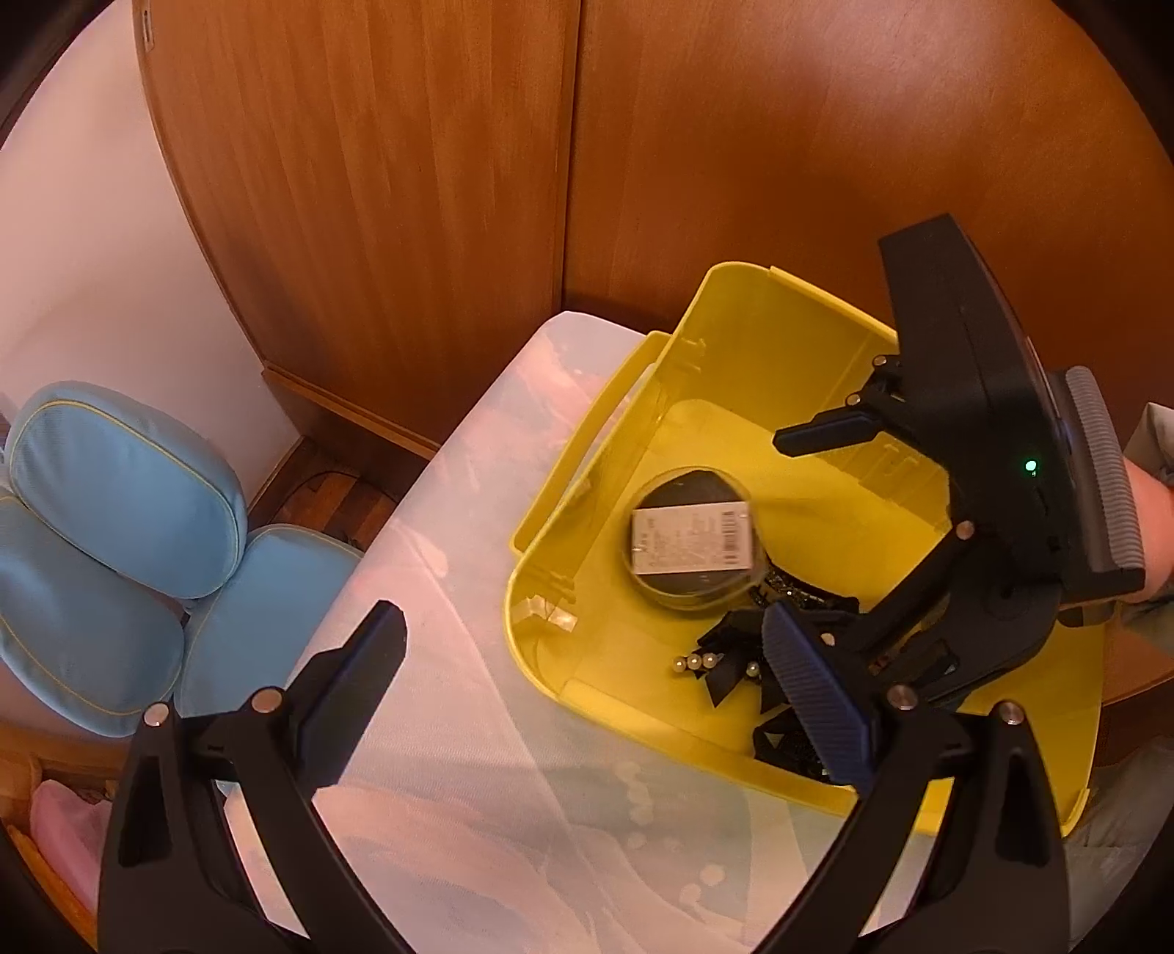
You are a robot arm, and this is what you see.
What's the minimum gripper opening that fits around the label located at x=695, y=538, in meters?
0.035 m
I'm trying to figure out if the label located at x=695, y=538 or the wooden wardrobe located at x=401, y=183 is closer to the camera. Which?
The label
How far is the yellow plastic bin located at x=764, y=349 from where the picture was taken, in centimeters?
25.3 cm
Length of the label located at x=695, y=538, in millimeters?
62 mm
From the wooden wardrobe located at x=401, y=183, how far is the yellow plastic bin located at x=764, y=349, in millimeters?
334 mm
